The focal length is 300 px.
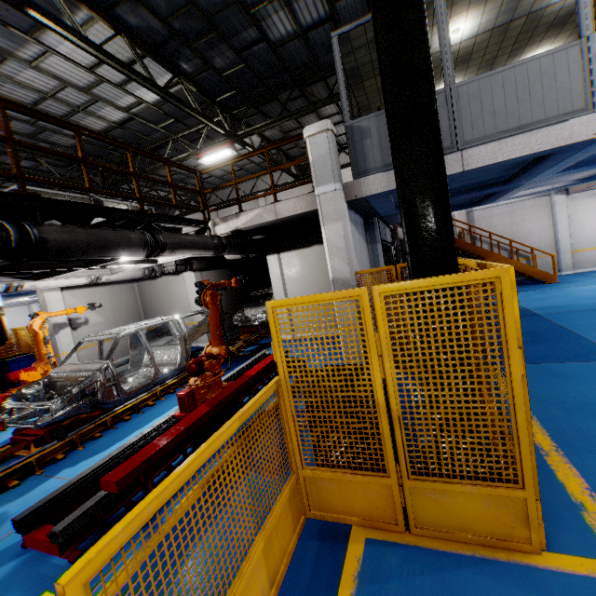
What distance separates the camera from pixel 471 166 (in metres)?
5.64

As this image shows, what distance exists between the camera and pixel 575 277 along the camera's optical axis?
532 inches

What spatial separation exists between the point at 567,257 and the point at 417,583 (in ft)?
58.8

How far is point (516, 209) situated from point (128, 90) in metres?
17.6

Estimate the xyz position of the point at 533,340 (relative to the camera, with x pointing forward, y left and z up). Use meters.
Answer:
(6.77, -5.34, -0.96)

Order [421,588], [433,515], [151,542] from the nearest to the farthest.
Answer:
[421,588], [433,515], [151,542]

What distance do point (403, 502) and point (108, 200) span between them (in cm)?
1585

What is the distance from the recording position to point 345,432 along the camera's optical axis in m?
2.78

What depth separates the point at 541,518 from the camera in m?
2.32

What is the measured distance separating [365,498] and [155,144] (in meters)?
15.1

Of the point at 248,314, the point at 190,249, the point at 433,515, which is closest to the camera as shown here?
the point at 433,515

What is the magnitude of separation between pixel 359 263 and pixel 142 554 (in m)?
7.09

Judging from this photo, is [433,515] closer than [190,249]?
Yes

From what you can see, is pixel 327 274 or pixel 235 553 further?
pixel 327 274

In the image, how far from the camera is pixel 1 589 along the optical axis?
2844 millimetres

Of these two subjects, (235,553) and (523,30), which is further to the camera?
(523,30)

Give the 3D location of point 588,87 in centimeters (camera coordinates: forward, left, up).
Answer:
(494, -481, 349)

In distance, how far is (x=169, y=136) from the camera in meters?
12.9

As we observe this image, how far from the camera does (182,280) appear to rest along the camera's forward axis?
42.7 ft

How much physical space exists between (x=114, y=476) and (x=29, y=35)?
33.2 feet

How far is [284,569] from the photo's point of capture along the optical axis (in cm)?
252

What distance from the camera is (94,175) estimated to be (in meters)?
15.3

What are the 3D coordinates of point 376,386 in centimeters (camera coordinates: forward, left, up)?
(258, -68, -77)
